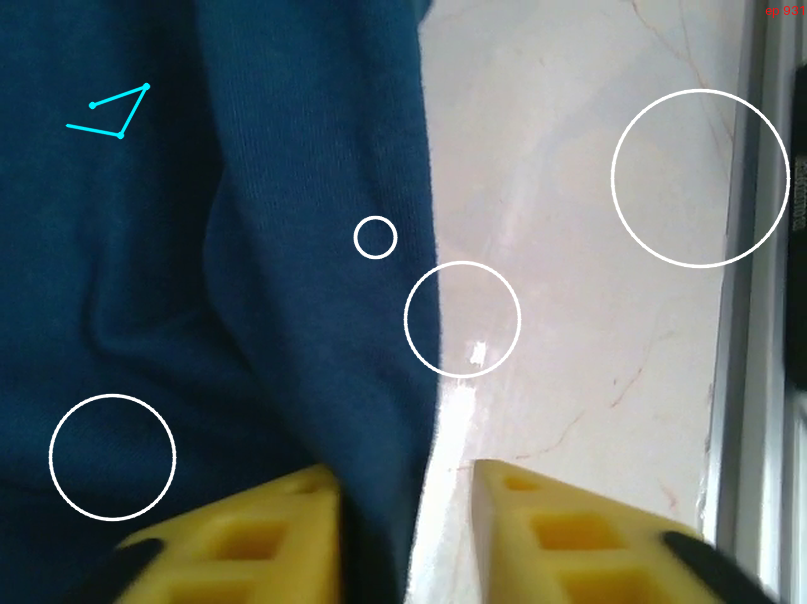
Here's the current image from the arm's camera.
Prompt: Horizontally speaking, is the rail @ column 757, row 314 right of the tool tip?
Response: yes

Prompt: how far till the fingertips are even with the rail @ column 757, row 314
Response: 12.2 centimetres forward.

